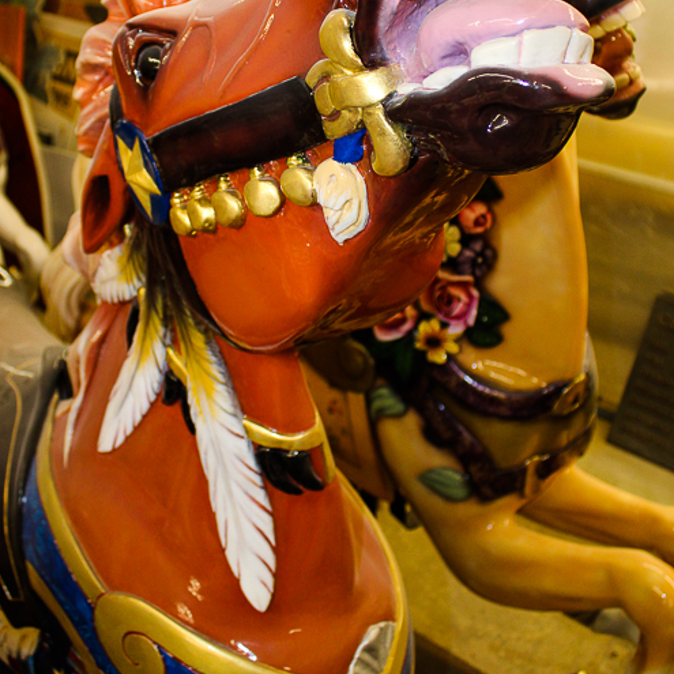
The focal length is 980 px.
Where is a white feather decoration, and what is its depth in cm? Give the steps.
Position in the image: (229, 467)
Endpoints: (188, 317), (264, 609)
Span in pixels = sqrt((264 - 188)^2 + (609 - 317)^2) = 302 px
Real span ≈ 27.0 cm
Depth = focal length * real span / span in pixels = 980 * 27.0 / 302 = 87.6 cm
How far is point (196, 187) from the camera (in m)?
0.79
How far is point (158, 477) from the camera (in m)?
0.96
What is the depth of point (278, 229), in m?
0.73
